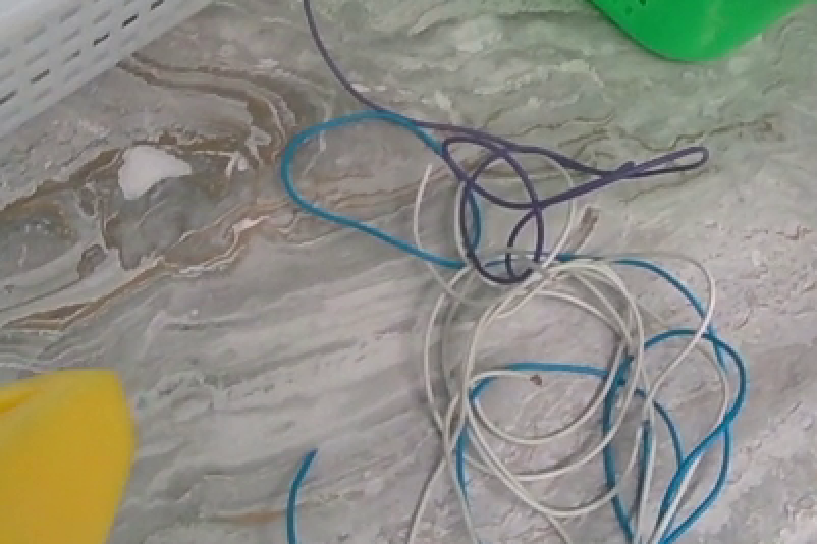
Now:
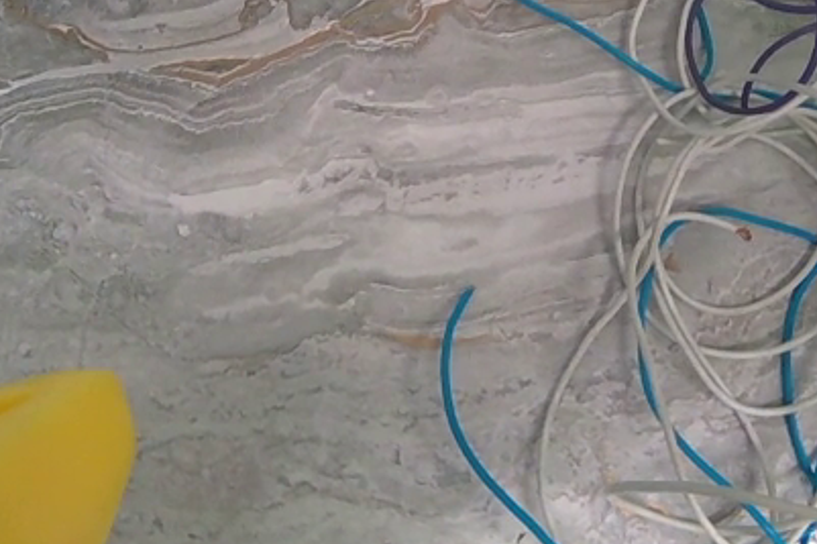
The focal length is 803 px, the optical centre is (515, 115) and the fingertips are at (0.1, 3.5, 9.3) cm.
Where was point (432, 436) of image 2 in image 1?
out of view
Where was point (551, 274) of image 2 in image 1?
[359, 439]
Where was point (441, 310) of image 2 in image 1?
[265, 488]
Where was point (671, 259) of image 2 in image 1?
[482, 407]
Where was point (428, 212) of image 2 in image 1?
[251, 406]
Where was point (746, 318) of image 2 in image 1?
[547, 446]
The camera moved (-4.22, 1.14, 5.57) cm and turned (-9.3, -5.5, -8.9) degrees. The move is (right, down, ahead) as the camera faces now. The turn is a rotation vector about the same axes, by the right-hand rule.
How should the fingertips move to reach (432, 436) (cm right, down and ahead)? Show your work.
Same point in image 1: out of view, so can't triangulate
Depth by eye ≈ 17.3 cm
Right of the camera = (x − centre x) × depth ÷ focal length = (432 − 515) × 17.3 ÷ 803 = -1.8 cm
Down from the camera = (y − centre y) × depth ÷ focal length = (436 − 115) × 17.3 ÷ 803 = 6.9 cm
From the fingertips = (right, down, depth) − fingertips = (-1.8, 6.9, 17.3) − (0.1, 3.5, 9.3) = (-1.9, 3.4, 8.0) cm
Would the fingertips close on that exact spot? no
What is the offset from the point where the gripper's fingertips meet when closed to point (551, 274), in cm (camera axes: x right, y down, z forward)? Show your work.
Same point in image 1: (359, 439)
Lens distortion: small
With the camera's turn undone = (359, 439) rotated by (9.3, 5.5, 8.9) degrees = (408, 272)
Disparity in x = 408 − 551 = -143 px
Pixels from centre = 408 − 515 = -107 px
Depth = (focal length × move right − pixels from centre × move ahead) ÷ disparity = (803 × (-4.22) − (-107) × 5.57) ÷ (-143) = (-3388.66 − (-595.99)) ÷ (-143) = -2792.67 ÷ (-143) = 19.5 cm
Right of the camera = (x − centre x) × depth ÷ focal length = (551 − 515) × 19.5 ÷ 803 = 0.9 cm
Down from the camera = (y − centre y) × depth ÷ focal length = (274 − 115) × 19.5 ÷ 803 = 3.9 cm
From the fingertips = (right, down, depth) − fingertips = (0.9, 3.9, 19.5) − (0.1, 3.5, 9.3) = (0.8, 0.4, 10.2) cm
Would the fingertips close on that exact spot? no
